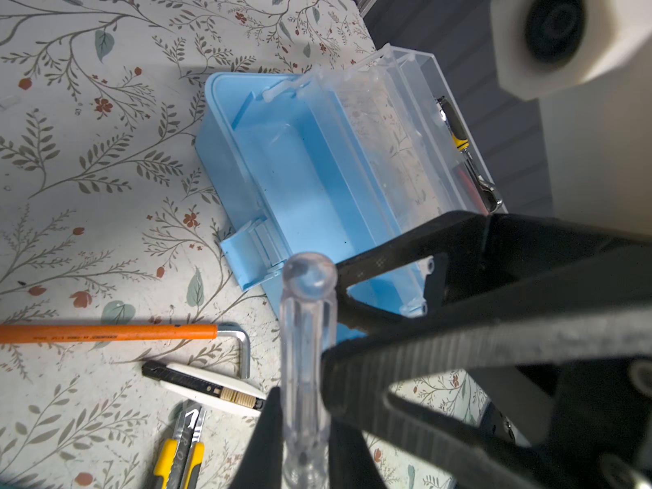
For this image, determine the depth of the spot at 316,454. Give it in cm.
The camera is 6.6 cm from the spot at 316,454.
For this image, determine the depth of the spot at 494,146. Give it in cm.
The camera is 54.3 cm from the spot at 494,146.
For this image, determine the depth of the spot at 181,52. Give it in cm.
The camera is 28.0 cm from the spot at 181,52.
